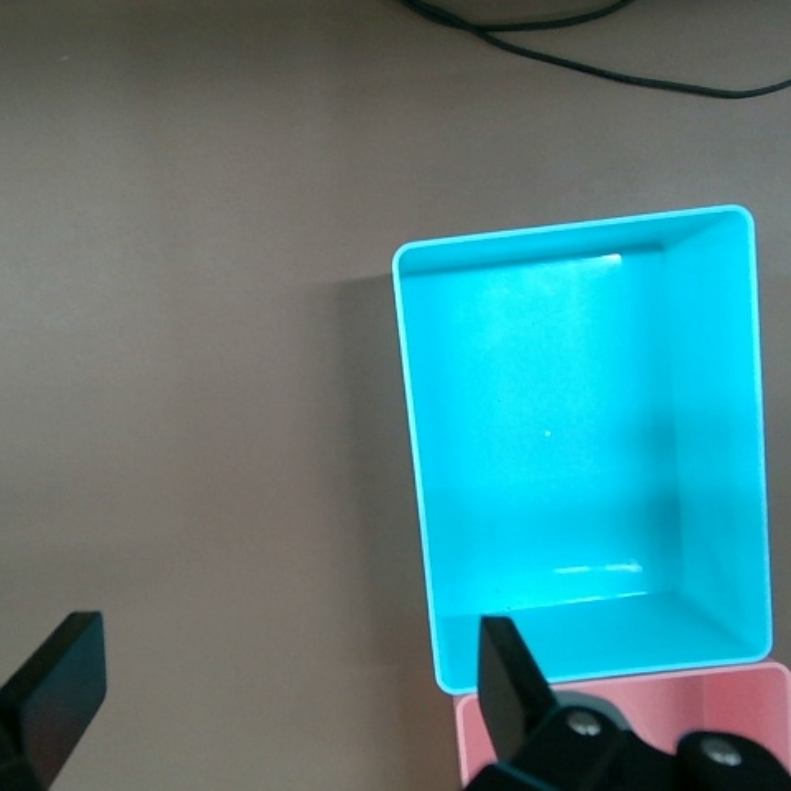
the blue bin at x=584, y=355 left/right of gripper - right
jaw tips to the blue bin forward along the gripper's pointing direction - 0.370 m
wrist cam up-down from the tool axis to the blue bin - 0.053 m up
